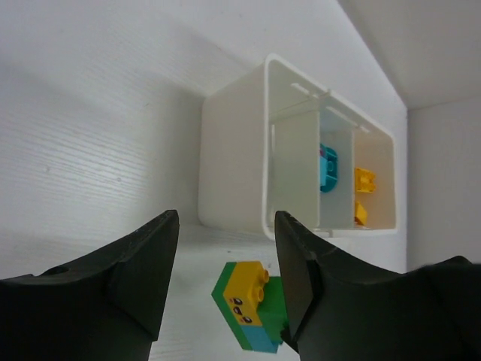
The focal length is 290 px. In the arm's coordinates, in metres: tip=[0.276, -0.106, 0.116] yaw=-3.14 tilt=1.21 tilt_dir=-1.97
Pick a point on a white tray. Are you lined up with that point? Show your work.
White tray: at (233, 173)
Where the gripper would land if lowered straight down: (130, 221)
Offset right in the image ≈ 0.062 m
Offset up in the image ≈ 0.039 m
Image right, in the arm's axes = (cos(yaw), sin(yaw)) = (cos(-3.14), sin(-3.14)) = (-1.000, -0.002)
Image up, in the arm's axes = (-sin(yaw), cos(yaw)) = (0.002, -1.000)
Move = offset right * image right + offset up * image up = 0.062 * (-1.000, -0.002) + 0.039 * (0.002, -1.000) = (-0.062, -0.039) m
Target = tip + move = (0.276, -0.106) + (-0.062, -0.039) = (0.214, -0.145) m
Distance to move = sqrt((-0.062)^2 + (-0.039)^2) = 0.073 m
Lined up (within 0.02 m)? 0.073 >= 0.02, so no
